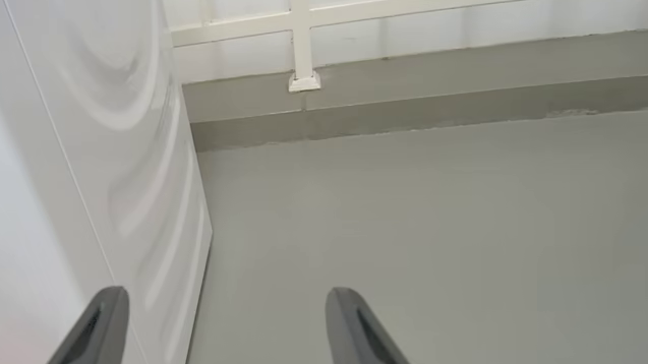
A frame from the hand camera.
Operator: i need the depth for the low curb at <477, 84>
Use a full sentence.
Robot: The low curb at <477, 84> appears at a camera distance of 118.3 centimeters.
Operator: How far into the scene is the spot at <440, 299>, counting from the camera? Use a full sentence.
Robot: Relative to the camera, the spot at <440, 299> sits at a depth of 73.4 centimeters.
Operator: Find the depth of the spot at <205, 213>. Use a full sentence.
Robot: From the lens, the spot at <205, 213> is about 83.7 centimeters away.
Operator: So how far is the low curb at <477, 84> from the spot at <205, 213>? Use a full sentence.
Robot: The Euclidean distance from the low curb at <477, 84> to the spot at <205, 213> measures 67.6 centimeters.
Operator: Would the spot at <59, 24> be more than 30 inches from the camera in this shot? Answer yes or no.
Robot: No.
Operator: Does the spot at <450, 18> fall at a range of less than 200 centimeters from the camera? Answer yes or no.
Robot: Yes.
